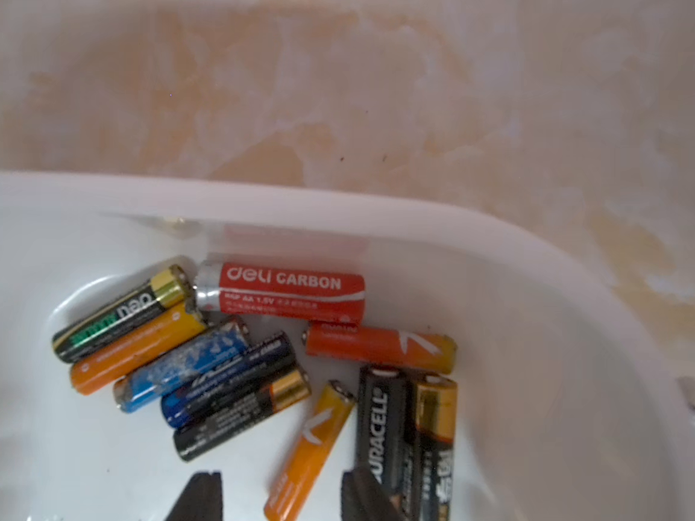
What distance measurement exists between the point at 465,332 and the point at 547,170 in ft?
0.174

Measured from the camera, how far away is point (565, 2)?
14.1 centimetres

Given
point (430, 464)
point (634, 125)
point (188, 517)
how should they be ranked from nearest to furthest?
point (188, 517) < point (430, 464) < point (634, 125)

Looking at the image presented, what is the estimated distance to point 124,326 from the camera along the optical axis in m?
0.110

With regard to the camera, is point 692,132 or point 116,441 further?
point 692,132

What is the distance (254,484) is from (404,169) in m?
0.105

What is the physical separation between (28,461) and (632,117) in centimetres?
21.6

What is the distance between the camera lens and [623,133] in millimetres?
143

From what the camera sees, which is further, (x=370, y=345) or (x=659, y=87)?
(x=659, y=87)

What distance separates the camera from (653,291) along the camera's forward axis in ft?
0.474

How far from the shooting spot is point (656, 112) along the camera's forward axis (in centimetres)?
14.5

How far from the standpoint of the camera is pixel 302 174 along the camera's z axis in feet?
0.424

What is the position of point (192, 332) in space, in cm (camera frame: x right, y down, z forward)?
(-4.6, 2.0, 11.4)

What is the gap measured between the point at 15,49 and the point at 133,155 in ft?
0.166

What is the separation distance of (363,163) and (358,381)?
64 millimetres

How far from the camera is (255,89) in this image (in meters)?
0.127

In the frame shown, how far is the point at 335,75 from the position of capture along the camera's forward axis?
13.1cm

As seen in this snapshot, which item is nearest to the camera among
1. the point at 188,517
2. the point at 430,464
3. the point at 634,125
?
the point at 188,517

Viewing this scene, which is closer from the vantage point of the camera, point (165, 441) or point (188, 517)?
point (188, 517)

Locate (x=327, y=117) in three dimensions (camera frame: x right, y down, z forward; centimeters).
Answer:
(-0.7, -4.2, 13.0)

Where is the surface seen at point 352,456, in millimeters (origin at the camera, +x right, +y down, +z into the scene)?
(1, 58, 129)

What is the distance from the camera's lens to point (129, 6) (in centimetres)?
12.1

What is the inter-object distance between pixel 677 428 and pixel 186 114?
5.23 inches
